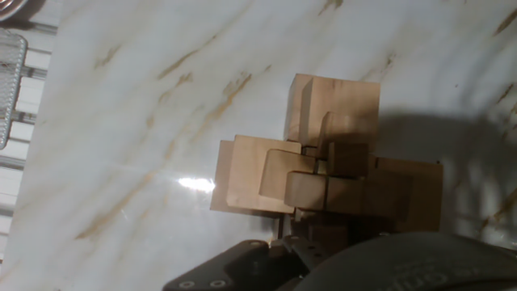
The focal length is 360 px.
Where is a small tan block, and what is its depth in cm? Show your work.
Position in the image: (284, 162)
Edges: (282, 200), (292, 153)
Size in pixels = √((292 − 282)² + (200 − 153)²) = 48 px
Real size ≈ 3.0 cm
Distance from the camera = focal length × real size / size in pixels = 360 × 3.0 / 48 = 22.5 cm
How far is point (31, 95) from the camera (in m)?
0.359
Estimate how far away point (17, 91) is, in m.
0.358
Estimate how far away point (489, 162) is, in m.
0.372
